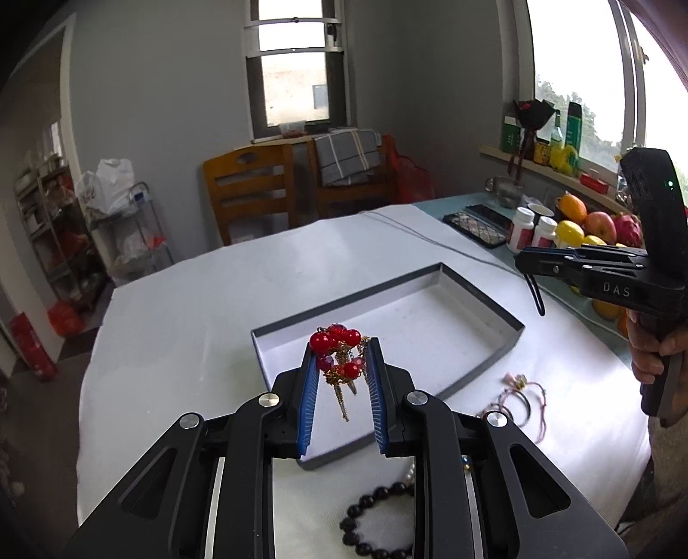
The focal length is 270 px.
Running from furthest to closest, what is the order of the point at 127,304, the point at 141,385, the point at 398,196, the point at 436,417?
the point at 398,196
the point at 127,304
the point at 141,385
the point at 436,417

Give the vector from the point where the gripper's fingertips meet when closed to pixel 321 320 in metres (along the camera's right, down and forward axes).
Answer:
(-0.028, 0.012, 0.204)

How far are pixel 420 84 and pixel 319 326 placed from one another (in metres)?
1.295

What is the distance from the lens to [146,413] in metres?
0.233

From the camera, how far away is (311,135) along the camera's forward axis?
110.6 centimetres

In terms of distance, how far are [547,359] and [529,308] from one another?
0.104 metres

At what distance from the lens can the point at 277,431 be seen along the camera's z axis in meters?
0.064

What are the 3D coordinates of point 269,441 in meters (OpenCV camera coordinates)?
(-0.020, 0.043, 0.061)

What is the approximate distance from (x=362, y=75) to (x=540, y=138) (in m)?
0.889

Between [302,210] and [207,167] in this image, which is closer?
[207,167]

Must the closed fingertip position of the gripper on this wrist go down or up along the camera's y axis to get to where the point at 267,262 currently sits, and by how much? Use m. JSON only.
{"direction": "up", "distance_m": 0.076}

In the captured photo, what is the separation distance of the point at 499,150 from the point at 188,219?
4.657 ft

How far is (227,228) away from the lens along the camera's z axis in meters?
1.149

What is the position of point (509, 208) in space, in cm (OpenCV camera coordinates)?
(51.1, -23.4, 67.8)

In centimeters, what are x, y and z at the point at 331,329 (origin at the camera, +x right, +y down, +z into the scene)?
(-0.6, 2.3, 13.0)

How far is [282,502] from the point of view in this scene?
0.567 ft

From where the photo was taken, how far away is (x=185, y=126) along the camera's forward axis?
0.850 metres

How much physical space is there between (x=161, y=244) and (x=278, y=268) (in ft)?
2.834

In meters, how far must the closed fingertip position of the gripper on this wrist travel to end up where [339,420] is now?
0.151

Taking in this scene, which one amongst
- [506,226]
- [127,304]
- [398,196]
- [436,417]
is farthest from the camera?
[398,196]

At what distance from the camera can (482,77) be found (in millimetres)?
715

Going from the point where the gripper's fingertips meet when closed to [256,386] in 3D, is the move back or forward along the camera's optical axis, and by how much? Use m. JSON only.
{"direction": "forward", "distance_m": 0.147}

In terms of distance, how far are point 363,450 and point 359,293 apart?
0.194 meters

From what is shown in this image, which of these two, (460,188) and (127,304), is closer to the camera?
(127,304)

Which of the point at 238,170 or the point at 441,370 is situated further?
the point at 238,170

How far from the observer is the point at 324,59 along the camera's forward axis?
1.006 m

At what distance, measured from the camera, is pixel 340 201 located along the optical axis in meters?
1.195
